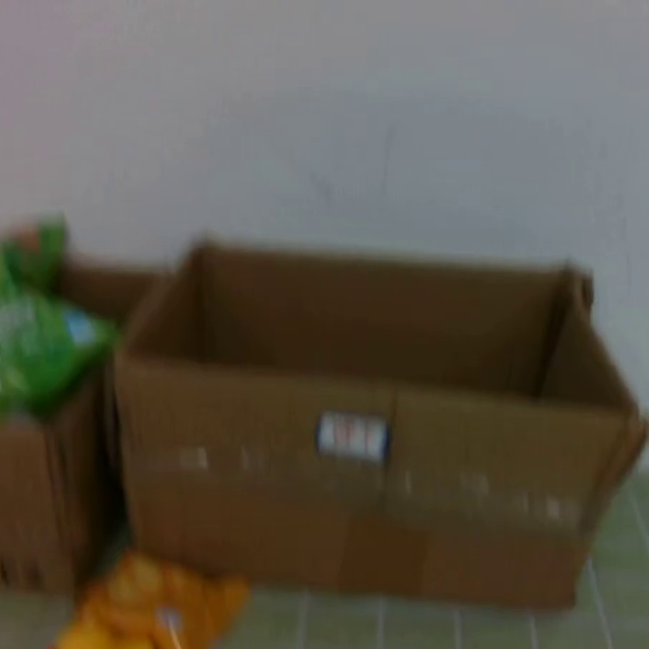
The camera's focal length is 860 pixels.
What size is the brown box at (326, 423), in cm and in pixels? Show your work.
Actual size ≈ 28.5 cm
Endpoints: (120, 411), (644, 443)
Size in pixels = √((644 - 120)² + (443 - 411)²) = 525 px
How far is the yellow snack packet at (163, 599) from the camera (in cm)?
51.5
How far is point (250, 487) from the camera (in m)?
0.50
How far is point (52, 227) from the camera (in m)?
0.63
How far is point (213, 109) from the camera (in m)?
0.58
